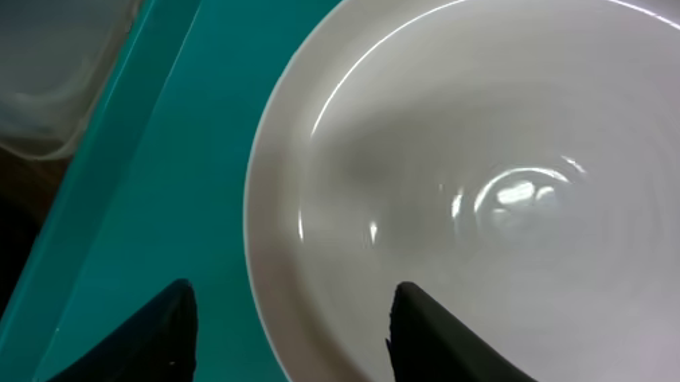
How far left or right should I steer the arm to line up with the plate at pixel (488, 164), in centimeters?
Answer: Probably 6.7 centimeters to the right.
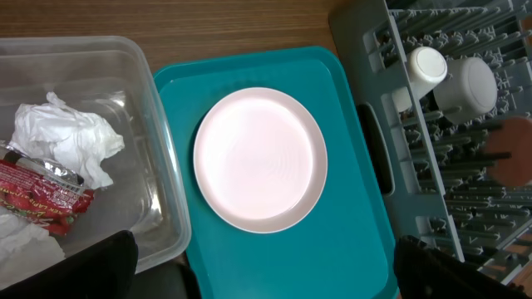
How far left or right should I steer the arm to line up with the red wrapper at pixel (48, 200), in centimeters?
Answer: Probably 18.9 centimeters to the left.
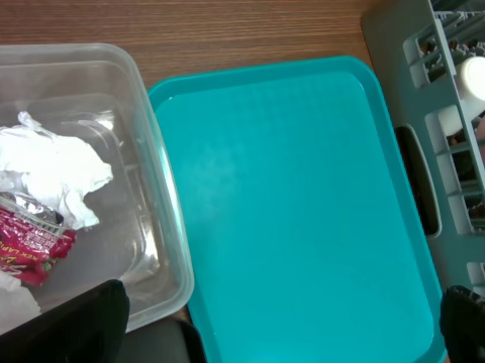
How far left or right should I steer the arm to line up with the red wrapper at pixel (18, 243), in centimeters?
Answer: Probably 19.0 centimeters to the left.
